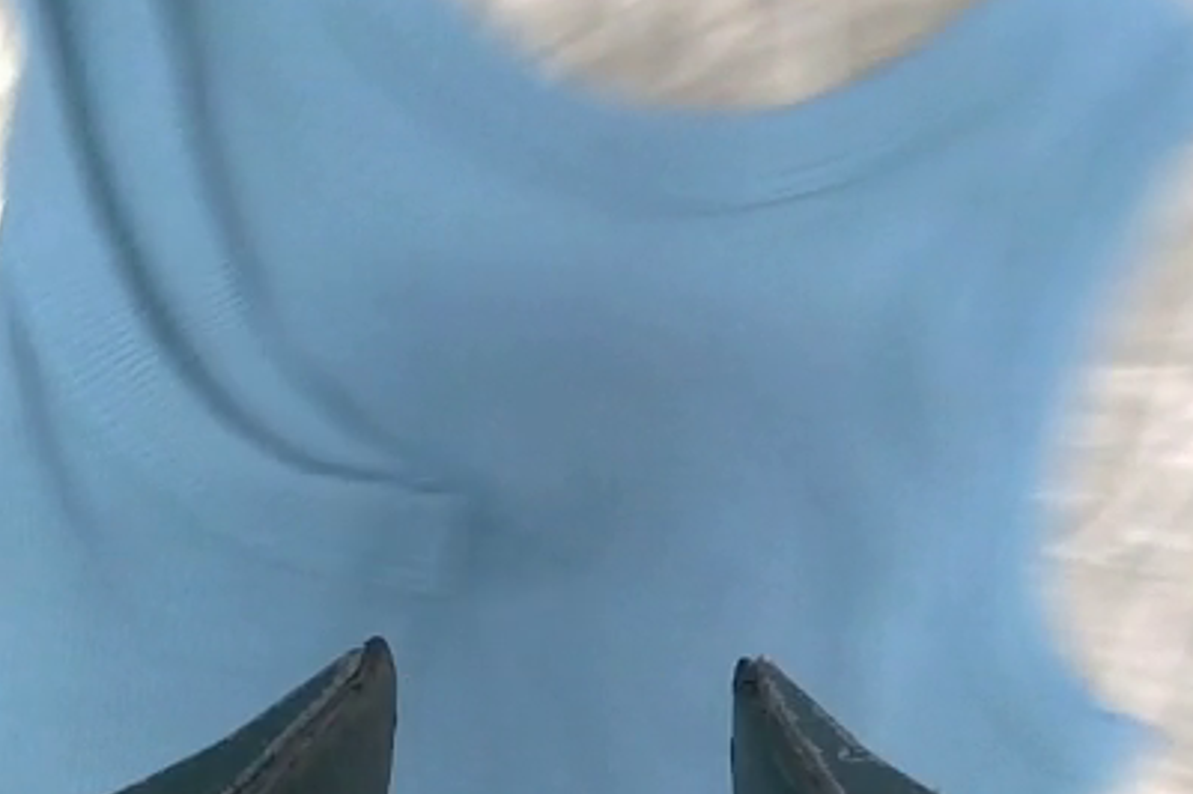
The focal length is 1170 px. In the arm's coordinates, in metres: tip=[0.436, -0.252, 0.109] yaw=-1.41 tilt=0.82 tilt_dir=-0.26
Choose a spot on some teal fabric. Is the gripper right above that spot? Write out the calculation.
Teal fabric: at (589, 398)
Going straight down, the gripper lands at: (389, 558)
Gap right in the image ≈ 0.043 m
Gap up in the image ≈ 0.033 m
Image right, in the arm's axes = (cos(yaw), sin(yaw)) = (cos(-1.41), sin(-1.41)) = (0.160, -0.987)
Image up, in the arm's axes = (-sin(yaw), cos(yaw)) = (0.987, 0.160)
Move = gap right × image right + gap up × image up = 0.043 × (0.160, -0.987) + 0.033 × (0.987, 0.160) = (0.039, -0.037) m
Target = tip + move = (0.436, -0.252) + (0.039, -0.037) = (0.475, -0.289) m
Distance to move = √(0.039² + (-0.037)²) = 0.054 m
Lined up (within 0.02 m)? 0.054 ≥ 0.02, so no
